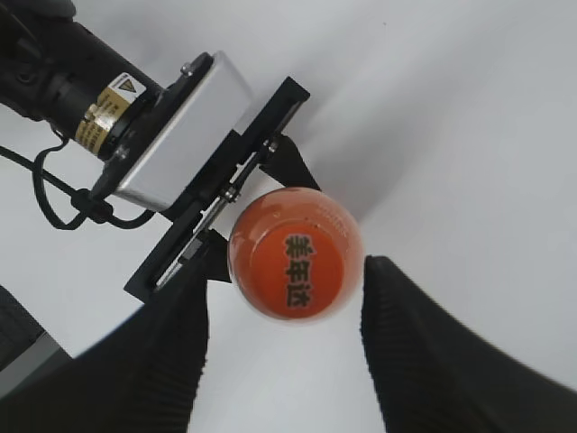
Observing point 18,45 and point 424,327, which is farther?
point 18,45

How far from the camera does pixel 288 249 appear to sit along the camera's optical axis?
0.453ft

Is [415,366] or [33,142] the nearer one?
[415,366]

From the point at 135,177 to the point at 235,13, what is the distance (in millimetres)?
253

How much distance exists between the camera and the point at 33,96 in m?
0.240

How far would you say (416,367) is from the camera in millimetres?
79

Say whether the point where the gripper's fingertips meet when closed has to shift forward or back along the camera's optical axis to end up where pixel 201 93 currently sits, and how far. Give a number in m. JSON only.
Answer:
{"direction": "forward", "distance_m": 0.063}

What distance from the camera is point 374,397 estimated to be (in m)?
0.368

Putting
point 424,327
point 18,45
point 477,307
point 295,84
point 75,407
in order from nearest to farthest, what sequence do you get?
1. point 75,407
2. point 424,327
3. point 18,45
4. point 295,84
5. point 477,307

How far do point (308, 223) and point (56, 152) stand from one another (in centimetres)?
32.2

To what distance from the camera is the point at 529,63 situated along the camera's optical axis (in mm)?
374

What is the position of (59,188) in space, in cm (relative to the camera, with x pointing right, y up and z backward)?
(-15.6, 0.8, -30.1)

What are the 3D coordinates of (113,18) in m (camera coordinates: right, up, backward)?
(-0.155, 0.158, -0.390)

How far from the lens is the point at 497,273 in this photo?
1.209 ft

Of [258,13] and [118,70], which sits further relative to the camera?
[258,13]

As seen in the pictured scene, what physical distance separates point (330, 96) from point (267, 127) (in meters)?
0.132

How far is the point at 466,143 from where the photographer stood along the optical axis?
1.224ft

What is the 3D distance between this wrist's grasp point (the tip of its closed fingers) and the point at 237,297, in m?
0.264

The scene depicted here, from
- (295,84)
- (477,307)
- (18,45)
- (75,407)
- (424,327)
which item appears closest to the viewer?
(75,407)

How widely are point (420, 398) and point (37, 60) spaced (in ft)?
0.800

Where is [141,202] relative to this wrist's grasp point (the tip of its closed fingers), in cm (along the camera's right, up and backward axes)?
(-6.3, 2.4, -6.9)

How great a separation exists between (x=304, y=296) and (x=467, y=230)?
0.898 ft

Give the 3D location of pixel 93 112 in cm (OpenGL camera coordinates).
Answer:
(-10.6, 4.7, -24.0)

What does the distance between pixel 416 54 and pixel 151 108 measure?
23.8 cm

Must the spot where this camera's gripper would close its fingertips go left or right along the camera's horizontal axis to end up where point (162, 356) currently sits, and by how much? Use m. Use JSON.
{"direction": "left", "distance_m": 0.023}

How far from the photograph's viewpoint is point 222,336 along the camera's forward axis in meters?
0.374

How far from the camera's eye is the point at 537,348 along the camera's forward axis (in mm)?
365
